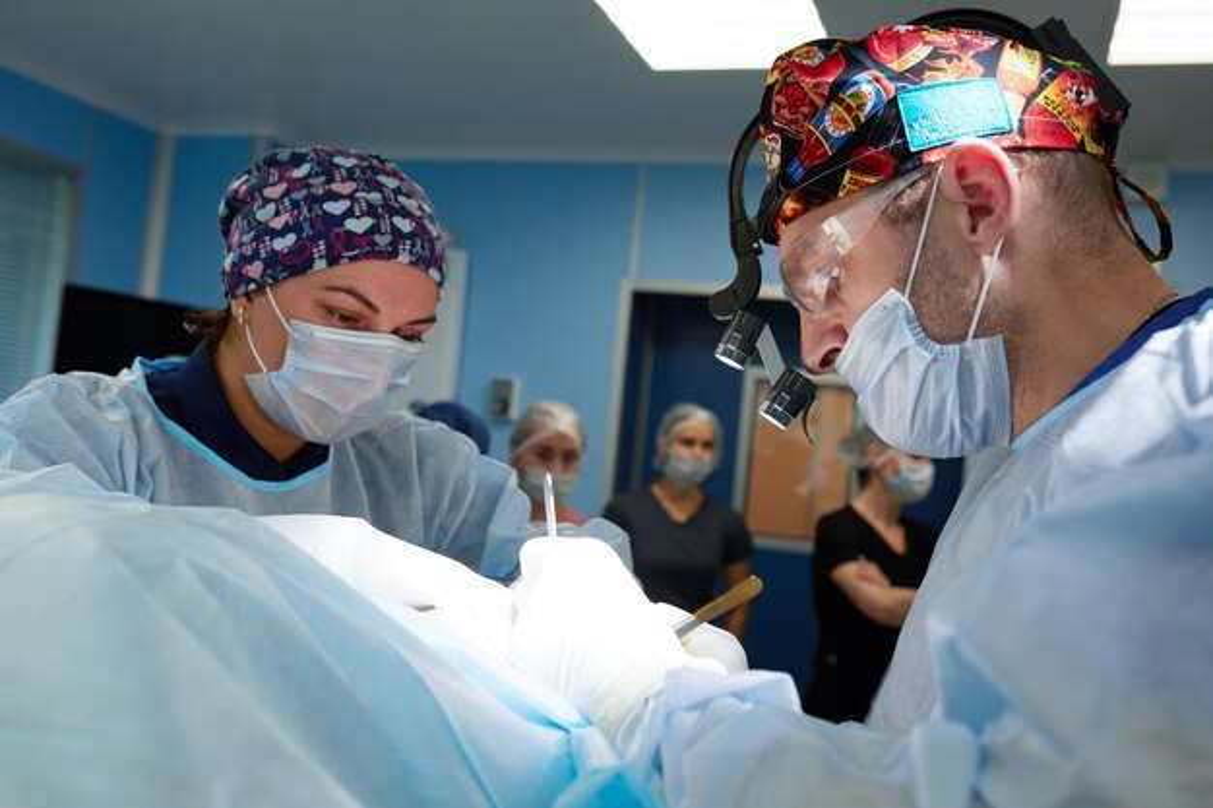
- Calculate the distance from the mask ear loop at (923,235) to the white surgical mask at (929,376).
- Around 3.4 inches.
